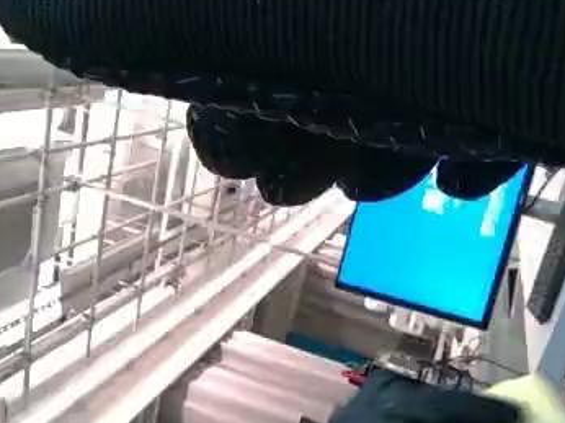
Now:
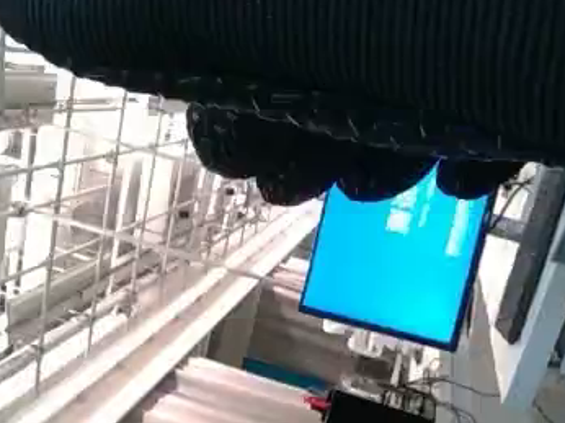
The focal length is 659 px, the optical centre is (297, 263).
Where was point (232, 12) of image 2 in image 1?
on the gripper
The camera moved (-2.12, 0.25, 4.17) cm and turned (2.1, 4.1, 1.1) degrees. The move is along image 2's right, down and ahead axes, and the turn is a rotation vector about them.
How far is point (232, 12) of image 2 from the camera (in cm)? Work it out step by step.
Match in image 1: it moves with the camera, so can't triangulate
Depth ≈ 6.4 cm
